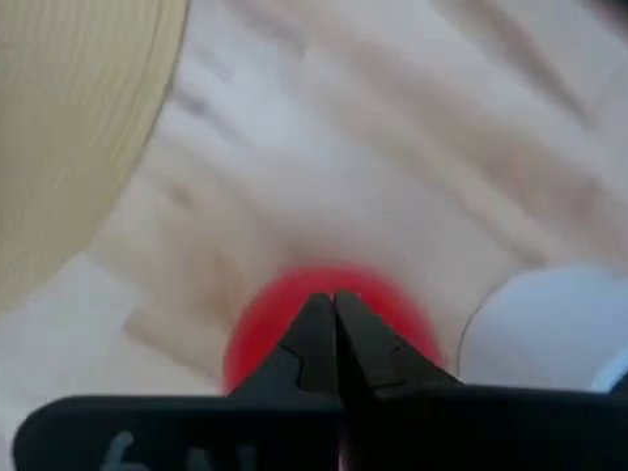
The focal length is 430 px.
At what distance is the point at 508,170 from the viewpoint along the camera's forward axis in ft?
0.653

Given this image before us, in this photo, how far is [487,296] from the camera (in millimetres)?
205

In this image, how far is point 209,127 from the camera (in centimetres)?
17.9

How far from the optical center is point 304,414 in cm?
3.5

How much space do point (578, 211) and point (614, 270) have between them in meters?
0.035

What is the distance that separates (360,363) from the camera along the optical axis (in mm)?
72

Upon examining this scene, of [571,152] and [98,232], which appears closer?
[98,232]

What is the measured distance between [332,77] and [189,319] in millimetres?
124

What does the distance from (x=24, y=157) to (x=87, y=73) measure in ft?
0.145

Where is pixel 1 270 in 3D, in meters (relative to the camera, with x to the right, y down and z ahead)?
(-0.136, 0.015, 0.174)

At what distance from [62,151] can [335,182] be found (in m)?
0.118

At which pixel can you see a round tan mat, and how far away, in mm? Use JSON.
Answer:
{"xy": [30, 131], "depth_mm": 169}

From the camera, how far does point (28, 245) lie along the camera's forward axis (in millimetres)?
174

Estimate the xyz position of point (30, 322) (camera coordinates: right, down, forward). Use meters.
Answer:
(-0.126, 0.039, 0.178)

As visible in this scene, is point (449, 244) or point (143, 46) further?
point (449, 244)

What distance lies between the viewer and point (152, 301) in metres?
0.185

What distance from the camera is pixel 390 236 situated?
19.5cm
